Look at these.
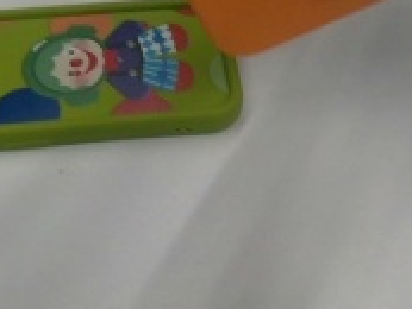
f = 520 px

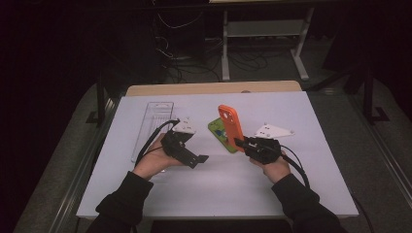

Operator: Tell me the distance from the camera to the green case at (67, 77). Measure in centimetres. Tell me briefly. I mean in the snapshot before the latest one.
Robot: The green case at (67, 77) sits about 23.3 centimetres away.
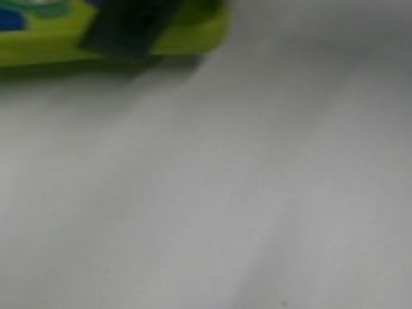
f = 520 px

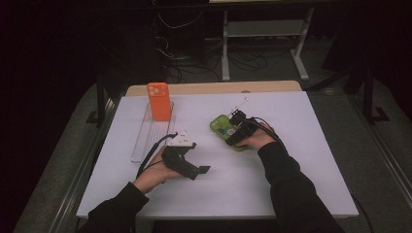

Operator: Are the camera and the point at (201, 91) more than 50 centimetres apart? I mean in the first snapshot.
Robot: No.
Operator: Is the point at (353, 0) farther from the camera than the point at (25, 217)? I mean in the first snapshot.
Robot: No.
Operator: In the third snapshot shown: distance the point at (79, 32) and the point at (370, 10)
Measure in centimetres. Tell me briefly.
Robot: The distance is about 16.8 centimetres.
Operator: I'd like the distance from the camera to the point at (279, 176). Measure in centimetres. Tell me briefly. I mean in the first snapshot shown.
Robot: Roughly 22.4 centimetres from the viewpoint.
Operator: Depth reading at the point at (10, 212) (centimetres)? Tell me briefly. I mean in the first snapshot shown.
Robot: Roughly 20.8 centimetres from the viewpoint.
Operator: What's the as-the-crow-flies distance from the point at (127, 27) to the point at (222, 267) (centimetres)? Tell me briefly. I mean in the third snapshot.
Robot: Estimated: 9.0 centimetres.
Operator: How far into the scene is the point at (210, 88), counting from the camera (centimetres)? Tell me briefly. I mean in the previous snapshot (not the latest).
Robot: 23.3 centimetres.
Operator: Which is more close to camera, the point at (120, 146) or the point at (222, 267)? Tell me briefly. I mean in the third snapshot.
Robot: That's the point at (222, 267).
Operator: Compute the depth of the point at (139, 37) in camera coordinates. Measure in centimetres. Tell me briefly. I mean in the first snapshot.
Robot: I'd say 24.8 centimetres.
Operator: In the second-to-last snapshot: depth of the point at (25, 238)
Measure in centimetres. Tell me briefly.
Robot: Looks like 17.3 centimetres.
